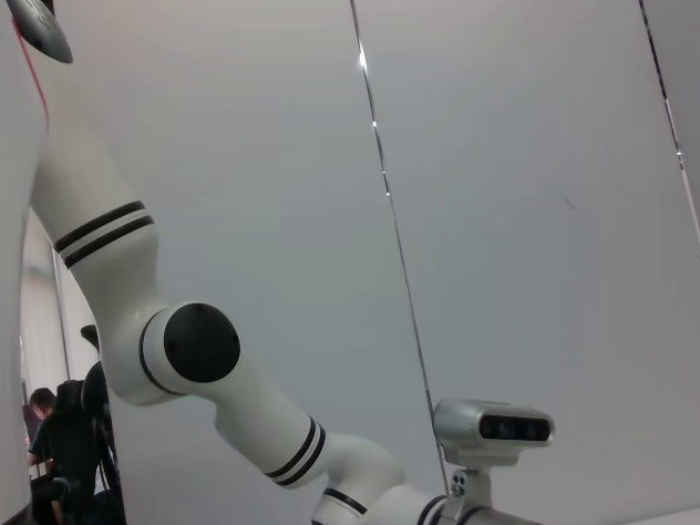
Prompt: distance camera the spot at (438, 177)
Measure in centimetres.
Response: The spot at (438, 177) sits about 91 cm away.

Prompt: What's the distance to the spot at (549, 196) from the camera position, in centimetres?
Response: Looks like 92 cm.

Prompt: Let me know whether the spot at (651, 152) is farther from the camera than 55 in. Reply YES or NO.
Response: NO

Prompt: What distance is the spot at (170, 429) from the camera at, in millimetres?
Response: Around 835 mm.

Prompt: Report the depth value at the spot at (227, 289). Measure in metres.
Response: 0.86 m.

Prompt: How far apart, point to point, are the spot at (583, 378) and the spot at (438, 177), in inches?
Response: Best guess: 13 in.

